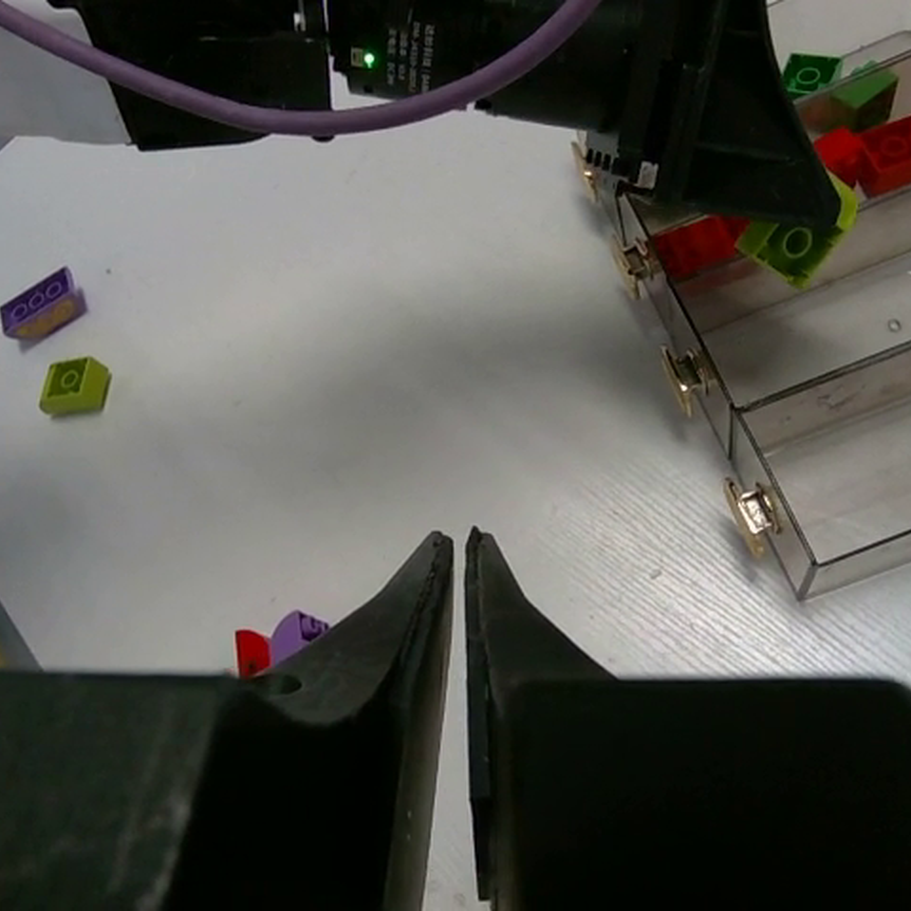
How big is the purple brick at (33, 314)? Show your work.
Actual span ≈ 6.6 cm
Edge pixels: (4, 333), (77, 288)
Span in the image = √((77 - 4)² + (333 - 288)²) = 86 px
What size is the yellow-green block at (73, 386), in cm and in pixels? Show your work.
Actual span ≈ 4.5 cm
Edge pixels: (44, 386), (109, 386)
Span in the image = 109 - 44 = 65 px
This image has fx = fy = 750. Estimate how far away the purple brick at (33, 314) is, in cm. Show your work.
Depth = focal length × actual span / span in the image = 750 × 6.6 / 86 = 57.6 cm
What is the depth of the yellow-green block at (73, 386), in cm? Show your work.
Depth = focal length × actual span / span in the image = 750 × 4.5 / 65 = 51.9 cm
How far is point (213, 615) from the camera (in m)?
0.442
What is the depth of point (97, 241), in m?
0.614
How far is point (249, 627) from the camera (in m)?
0.432
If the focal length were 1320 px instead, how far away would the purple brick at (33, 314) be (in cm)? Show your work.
Depth = focal length × actual span / span in the image = 1320 × 6.6 / 86 = 101.3 cm
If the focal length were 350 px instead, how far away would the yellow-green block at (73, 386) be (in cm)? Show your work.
Depth = focal length × actual span / span in the image = 350 × 4.5 / 65 = 24.2 cm
